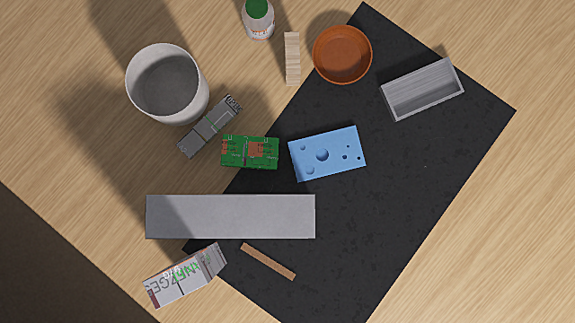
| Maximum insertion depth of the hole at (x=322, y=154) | 0.9 cm |
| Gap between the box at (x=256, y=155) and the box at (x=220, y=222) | 3.6 cm |
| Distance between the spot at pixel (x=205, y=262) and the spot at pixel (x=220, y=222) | 5.9 cm |
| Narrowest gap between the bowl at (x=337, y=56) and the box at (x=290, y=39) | 1.9 cm |
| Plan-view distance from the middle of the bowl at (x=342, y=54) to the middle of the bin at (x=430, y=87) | 12.8 cm |
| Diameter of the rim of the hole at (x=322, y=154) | 1.9 cm |
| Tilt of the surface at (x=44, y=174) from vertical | 90° |
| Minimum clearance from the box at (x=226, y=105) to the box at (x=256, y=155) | 0.9 cm |
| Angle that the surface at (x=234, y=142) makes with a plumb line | 90° |
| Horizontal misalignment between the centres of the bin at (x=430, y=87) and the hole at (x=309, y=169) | 20.3 cm |
